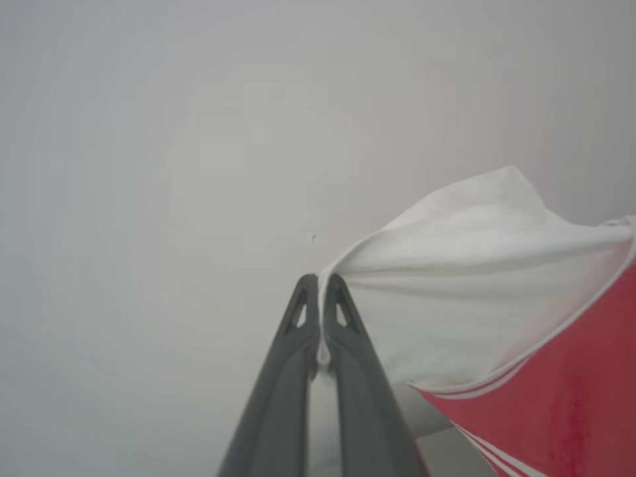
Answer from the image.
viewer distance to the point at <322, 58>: 34 centimeters
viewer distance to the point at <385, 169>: 37 centimeters
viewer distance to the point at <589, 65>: 31 centimeters
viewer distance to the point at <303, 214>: 41 centimeters
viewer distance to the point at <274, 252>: 42 centimeters
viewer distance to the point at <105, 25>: 32 centimeters
